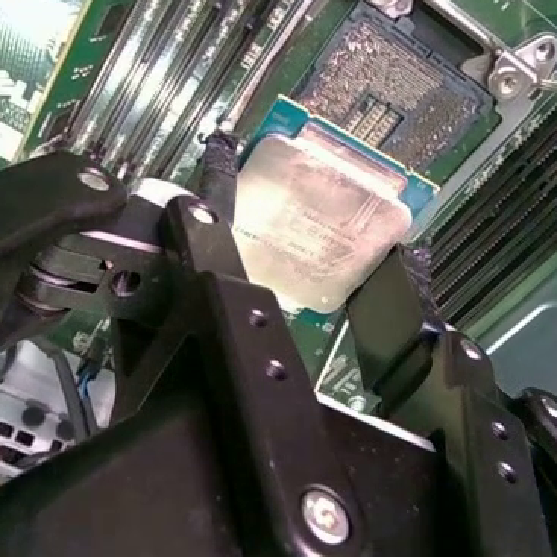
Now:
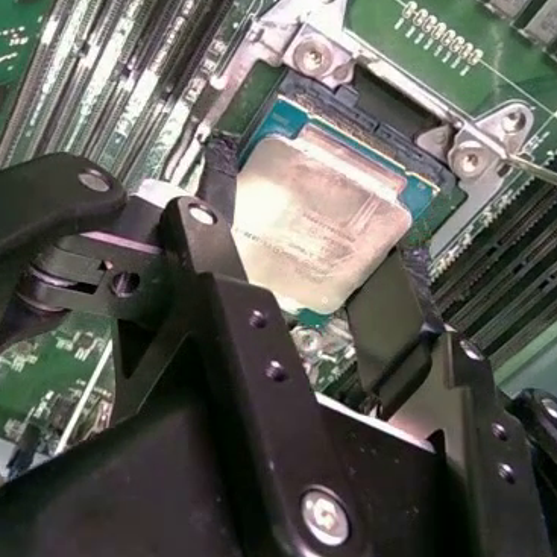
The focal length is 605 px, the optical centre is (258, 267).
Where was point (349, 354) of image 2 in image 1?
hidden
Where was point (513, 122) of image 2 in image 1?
[544, 52]
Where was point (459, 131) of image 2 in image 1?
[499, 57]
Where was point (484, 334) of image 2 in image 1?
[510, 249]
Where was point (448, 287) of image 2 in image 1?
[480, 204]
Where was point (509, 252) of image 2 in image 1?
[535, 172]
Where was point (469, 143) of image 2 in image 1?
[507, 68]
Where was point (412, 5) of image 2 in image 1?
out of view
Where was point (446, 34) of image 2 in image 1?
out of view
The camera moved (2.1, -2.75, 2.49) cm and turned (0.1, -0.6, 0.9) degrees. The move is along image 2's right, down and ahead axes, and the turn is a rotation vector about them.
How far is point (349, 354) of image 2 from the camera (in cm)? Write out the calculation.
In image 1: hidden, so can't triangulate
Depth by eye ≈ 19.1 cm
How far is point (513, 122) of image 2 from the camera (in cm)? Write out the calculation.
In image 1: (544, 52)
Lens distortion: small
With the camera's turn undone = (544, 52) rotated by (-0.1, 0.6, -0.9) degrees = (548, 48)
Parallax in y = 48 - 122 = -74 px
Pixels from centre = 48 - 267 = -219 px
Depth = (focal length · move down - pixels from centre · move ahead) / parallax = (605 · (-2.75) - (-219) · 2.49) / (-74) = (-1663.75 - (-545.31)) / (-74) = -1118.44 / (-74) = 15.1 cm
